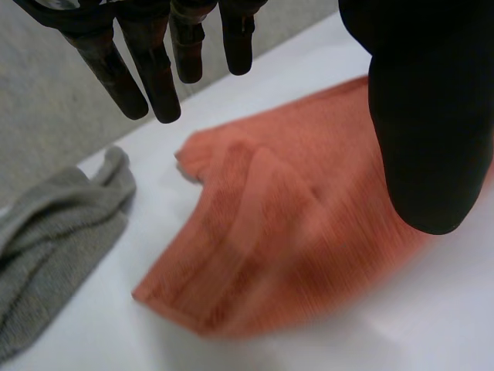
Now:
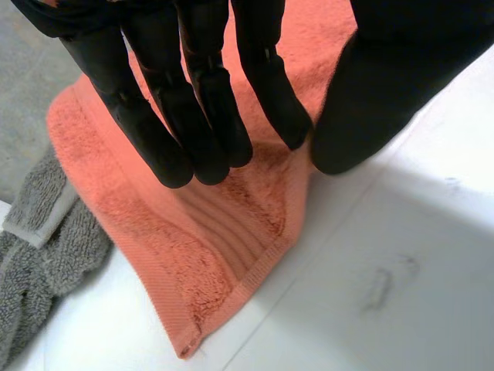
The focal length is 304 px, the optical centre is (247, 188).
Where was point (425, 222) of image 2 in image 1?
out of view
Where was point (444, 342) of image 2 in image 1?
out of view
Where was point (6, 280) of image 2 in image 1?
out of view
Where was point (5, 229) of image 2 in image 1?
out of view
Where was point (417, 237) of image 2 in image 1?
out of view
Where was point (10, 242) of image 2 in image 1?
out of view
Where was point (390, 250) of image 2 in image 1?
out of view
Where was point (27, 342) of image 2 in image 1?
out of view
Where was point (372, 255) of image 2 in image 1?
out of view
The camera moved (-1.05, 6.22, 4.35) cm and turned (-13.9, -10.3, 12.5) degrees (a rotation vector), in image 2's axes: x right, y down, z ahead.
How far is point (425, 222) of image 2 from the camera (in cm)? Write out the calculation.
In image 1: out of view, so can't triangulate
Depth ≈ 11.0 cm
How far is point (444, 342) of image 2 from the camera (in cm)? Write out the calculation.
In image 1: out of view, so can't triangulate
Depth ≈ 9.2 cm
